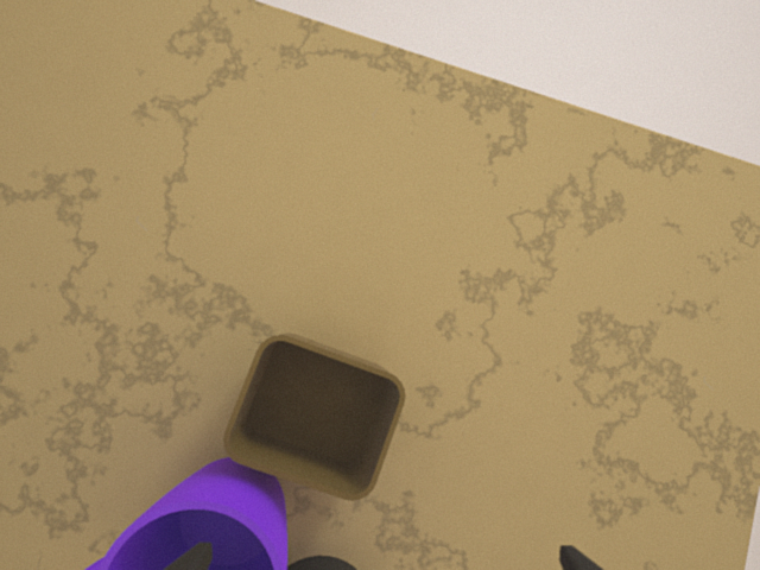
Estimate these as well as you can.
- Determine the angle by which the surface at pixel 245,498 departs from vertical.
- around 2 degrees
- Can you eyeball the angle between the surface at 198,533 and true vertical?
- around 90 degrees
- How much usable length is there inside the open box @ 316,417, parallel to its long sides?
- around 68 mm
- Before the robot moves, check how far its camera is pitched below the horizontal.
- around 82 degrees
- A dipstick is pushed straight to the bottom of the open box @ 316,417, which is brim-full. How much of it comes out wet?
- around 54 mm
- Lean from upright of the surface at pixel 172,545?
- around 5 degrees
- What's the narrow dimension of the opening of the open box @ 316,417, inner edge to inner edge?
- around 55 mm
